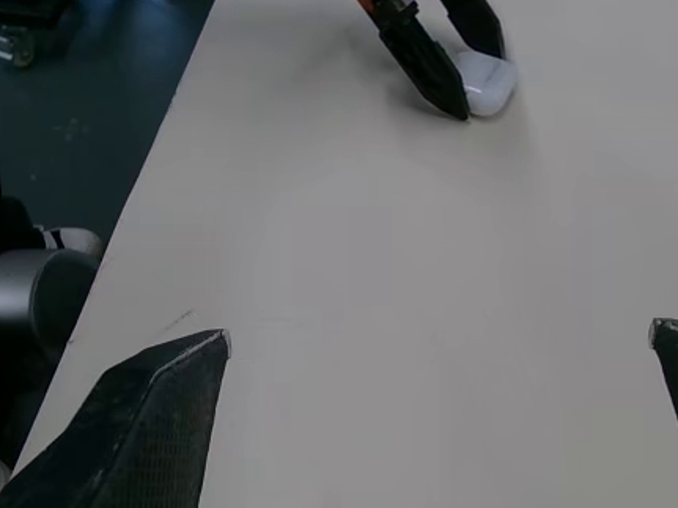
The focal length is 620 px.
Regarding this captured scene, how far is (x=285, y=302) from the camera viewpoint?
293 mm

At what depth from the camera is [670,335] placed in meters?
0.092

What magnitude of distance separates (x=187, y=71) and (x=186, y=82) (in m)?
0.011

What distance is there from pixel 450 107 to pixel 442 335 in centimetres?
16.0

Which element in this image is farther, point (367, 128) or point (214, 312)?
point (367, 128)

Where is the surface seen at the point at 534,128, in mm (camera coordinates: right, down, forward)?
(124, -80, 385)

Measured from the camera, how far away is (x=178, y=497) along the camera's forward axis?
80 mm

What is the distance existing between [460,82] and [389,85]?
0.170ft

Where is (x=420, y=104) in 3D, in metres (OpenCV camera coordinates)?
(0.053, -0.095, 0.395)

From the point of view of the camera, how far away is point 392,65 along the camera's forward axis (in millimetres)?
418

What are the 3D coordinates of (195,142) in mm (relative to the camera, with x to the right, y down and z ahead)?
(-81, -63, 362)

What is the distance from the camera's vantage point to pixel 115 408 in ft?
0.237

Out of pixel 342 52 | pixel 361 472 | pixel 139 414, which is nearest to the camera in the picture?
pixel 139 414

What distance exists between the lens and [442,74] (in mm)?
367

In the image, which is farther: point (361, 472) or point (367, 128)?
point (367, 128)

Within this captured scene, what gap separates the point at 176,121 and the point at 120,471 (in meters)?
0.332

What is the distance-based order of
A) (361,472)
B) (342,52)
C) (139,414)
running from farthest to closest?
(342,52), (361,472), (139,414)

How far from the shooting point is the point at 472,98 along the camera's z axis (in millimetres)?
380

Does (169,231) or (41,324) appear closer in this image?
(169,231)

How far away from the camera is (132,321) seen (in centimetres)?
28.5

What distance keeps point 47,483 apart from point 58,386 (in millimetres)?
221

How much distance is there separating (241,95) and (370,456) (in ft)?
0.793

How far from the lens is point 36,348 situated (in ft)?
1.428
